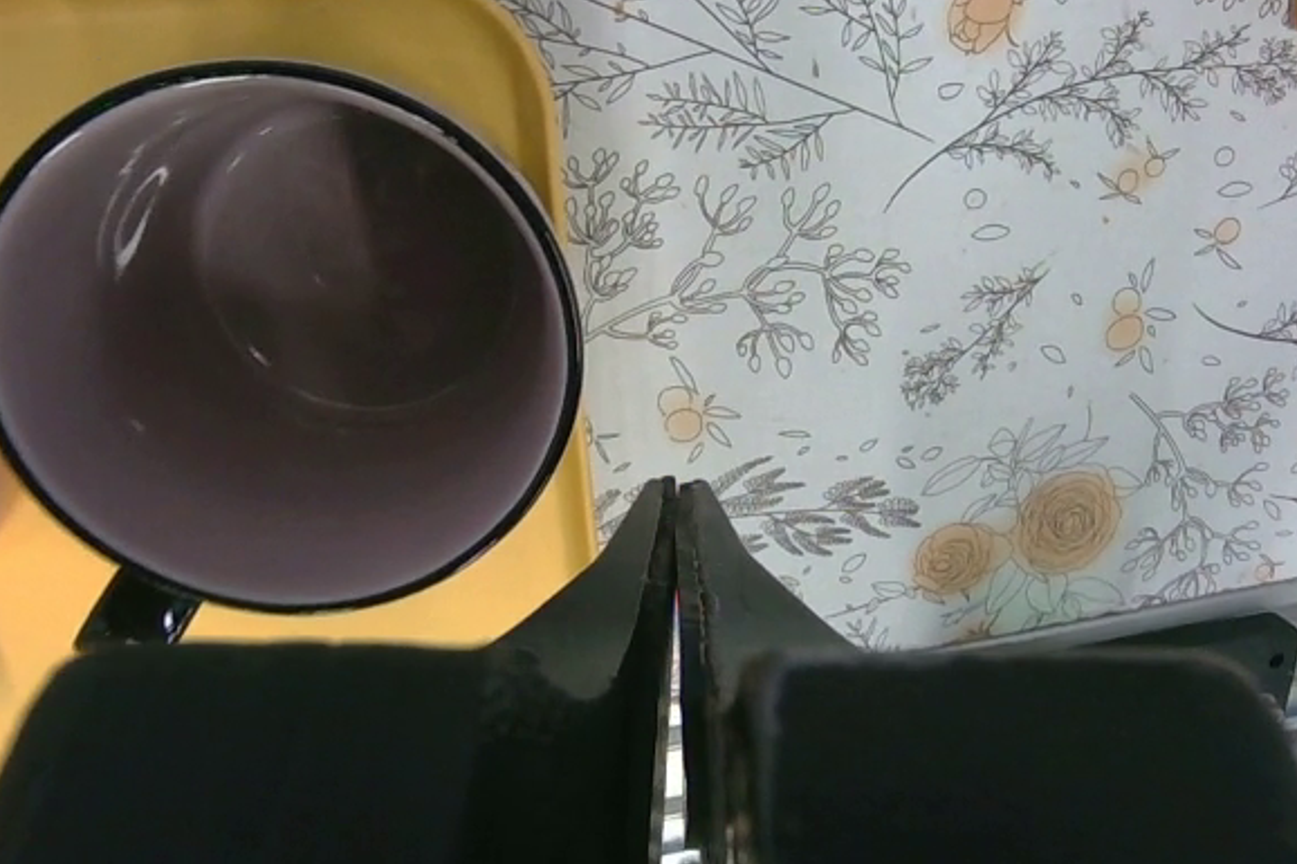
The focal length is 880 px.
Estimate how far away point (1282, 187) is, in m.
0.26
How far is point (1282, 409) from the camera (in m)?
0.29
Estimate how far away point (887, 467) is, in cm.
26.6
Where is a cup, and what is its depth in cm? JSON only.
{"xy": [274, 322], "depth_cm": 20.6}
